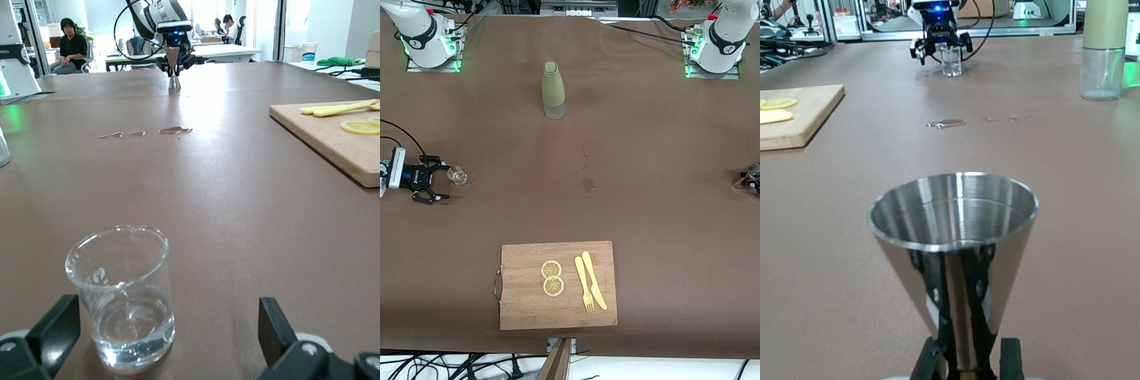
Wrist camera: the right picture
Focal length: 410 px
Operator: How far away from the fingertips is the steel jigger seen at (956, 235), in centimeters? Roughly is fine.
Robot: ~6 cm.
